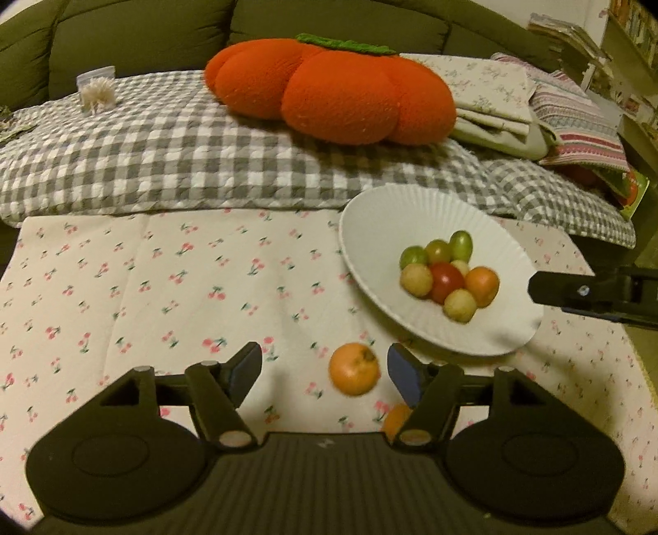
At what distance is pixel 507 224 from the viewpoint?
14.19 inches

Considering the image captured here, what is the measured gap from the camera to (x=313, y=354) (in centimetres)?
21.5

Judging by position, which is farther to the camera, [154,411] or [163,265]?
[163,265]

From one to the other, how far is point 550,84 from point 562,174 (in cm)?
22.2

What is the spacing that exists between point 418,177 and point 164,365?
0.34 meters

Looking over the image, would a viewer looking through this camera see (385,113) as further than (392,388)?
Yes

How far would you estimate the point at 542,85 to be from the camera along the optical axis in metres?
0.46

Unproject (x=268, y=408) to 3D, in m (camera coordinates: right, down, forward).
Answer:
(-0.036, 0.085, 0.183)

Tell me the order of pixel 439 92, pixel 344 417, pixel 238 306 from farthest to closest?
pixel 439 92 > pixel 238 306 > pixel 344 417

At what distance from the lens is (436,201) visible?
13.01 inches

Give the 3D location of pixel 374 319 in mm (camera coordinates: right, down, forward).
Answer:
(40, 35, 245)

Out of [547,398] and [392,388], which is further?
[392,388]

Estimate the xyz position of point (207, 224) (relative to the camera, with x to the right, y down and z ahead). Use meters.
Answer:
(-0.119, -0.053, 0.291)

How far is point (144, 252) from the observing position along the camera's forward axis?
25.5 cm

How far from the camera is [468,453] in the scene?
50mm

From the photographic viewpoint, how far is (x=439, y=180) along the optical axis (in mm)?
364

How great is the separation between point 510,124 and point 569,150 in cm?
16.1

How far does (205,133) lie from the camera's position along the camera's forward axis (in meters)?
0.30

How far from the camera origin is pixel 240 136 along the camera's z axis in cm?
31.1

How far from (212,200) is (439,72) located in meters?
0.56

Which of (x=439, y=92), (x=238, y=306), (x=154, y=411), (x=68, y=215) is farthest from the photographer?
(x=439, y=92)

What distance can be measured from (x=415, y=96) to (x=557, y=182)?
399mm

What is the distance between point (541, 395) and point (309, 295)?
0.659ft
